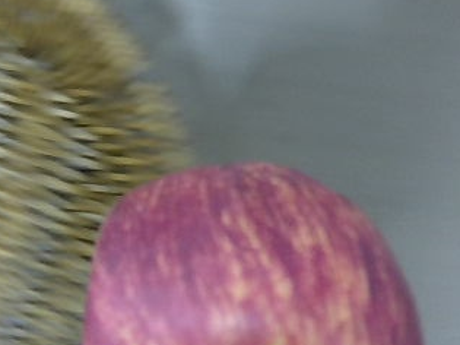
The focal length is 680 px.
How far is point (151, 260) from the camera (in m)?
0.116
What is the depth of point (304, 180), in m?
0.134
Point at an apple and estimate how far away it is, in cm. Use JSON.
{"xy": [251, 320], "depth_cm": 10.5}
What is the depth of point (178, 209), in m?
0.124
